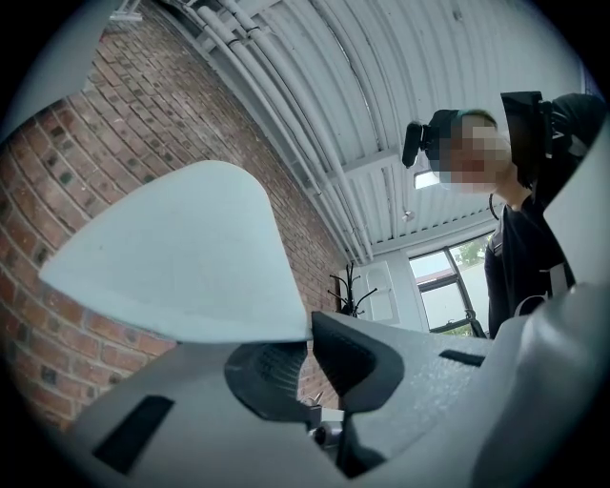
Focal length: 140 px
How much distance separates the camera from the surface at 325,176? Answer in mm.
1343
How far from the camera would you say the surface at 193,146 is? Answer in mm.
453
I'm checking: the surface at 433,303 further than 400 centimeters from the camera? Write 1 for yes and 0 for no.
0
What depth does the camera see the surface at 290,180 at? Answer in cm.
126
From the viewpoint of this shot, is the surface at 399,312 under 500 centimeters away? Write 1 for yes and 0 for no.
1
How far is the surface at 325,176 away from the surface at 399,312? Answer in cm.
242
